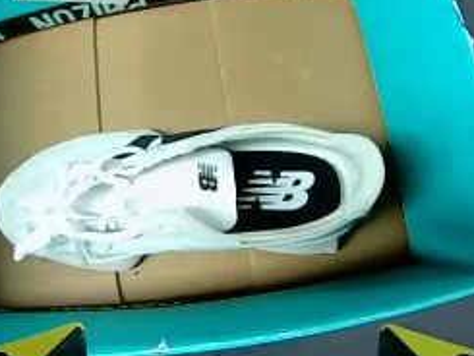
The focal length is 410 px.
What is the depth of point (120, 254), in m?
0.267
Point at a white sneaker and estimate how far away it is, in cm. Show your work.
Position in the image: (99, 200)
Edge pixels: (184, 134), (194, 250)
Apparent size = √((194 - 184)² + (250 - 134)²) = 116 px
Physical size ≈ 7.3 cm
Distance from the camera = focal length · physical size / apparent size = 410 · 7.3 / 116 = 25.8 cm
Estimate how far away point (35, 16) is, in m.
0.330
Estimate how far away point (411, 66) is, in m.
0.279
